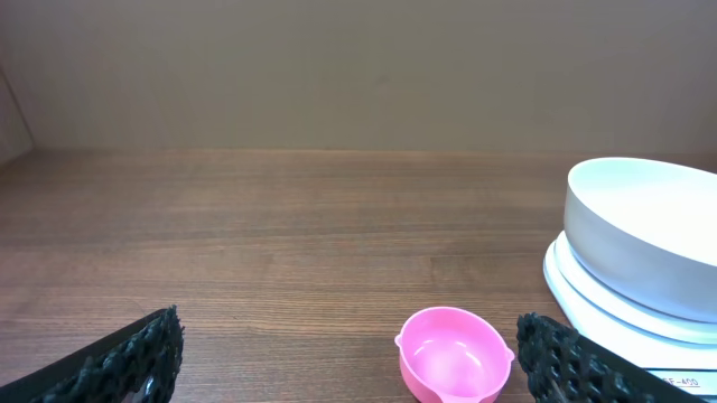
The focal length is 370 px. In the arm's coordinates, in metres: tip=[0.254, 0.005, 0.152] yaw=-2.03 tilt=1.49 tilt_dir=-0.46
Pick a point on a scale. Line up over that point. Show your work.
Scale: at (680, 362)
Where the gripper would land: below the picture
Error right in the picture ~ 0.226 m
Error up in the picture ~ 0.097 m
Picture right, in the arm's axes = (cos(yaw), sin(yaw)) = (cos(-2.03), sin(-2.03)) = (-0.443, -0.896)
Picture up, in the arm's axes = (-sin(yaw), cos(yaw)) = (0.896, -0.443)
Move = error right * picture right + error up * picture up = 0.226 * (-0.443, -0.896) + 0.097 * (0.896, -0.443) = (-0.013, -0.245) m
Goal = tip + move = (0.254, 0.005) + (-0.013, -0.245) = (0.241, -0.240) m
Length of the move = sqrt((-0.013)**2 + (-0.245)**2) = 0.245 m
Already lined up (within 0.02 m)? 0.245 >= 0.02, so no
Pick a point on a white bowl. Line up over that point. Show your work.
White bowl: at (641, 202)
Where the gripper would land: below the picture
Error right in the picture ~ 0.275 m
Error up in the picture ~ 0.238 m
Picture right, in the arm's axes = (cos(yaw), sin(yaw)) = (cos(-2.03), sin(-2.03)) = (-0.443, -0.896)
Picture up, in the arm's axes = (-sin(yaw), cos(yaw)) = (0.896, -0.443)
Move = error right * picture right + error up * picture up = 0.275 * (-0.443, -0.896) + 0.238 * (0.896, -0.443) = (0.091, -0.352) m
Goal = tip + move = (0.254, 0.005) + (0.091, -0.352) = (0.345, -0.347) m
Length of the move = sqrt(0.091**2 + (-0.352)**2) = 0.364 m
Already lined up (within 0.02 m)? 0.364 >= 0.02, so no
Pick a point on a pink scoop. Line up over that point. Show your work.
Pink scoop: at (456, 354)
Where the gripper would land: below the picture
Error right in the picture ~ 0.072 m
Error up in the picture ~ 0.108 m
Picture right, in the arm's axes = (cos(yaw), sin(yaw)) = (cos(-2.03), sin(-2.03)) = (-0.443, -0.896)
Picture up, in the arm's axes = (-sin(yaw), cos(yaw)) = (0.896, -0.443)
Move = error right * picture right + error up * picture up = 0.072 * (-0.443, -0.896) + 0.108 * (0.896, -0.443) = (0.065, -0.112) m
Goal = tip + move = (0.254, 0.005) + (0.065, -0.112) = (0.319, -0.107) m
Length of the move = sqrt(0.065**2 + (-0.112)**2) = 0.129 m
Already lined up (within 0.02 m)? 0.129 >= 0.02, so no
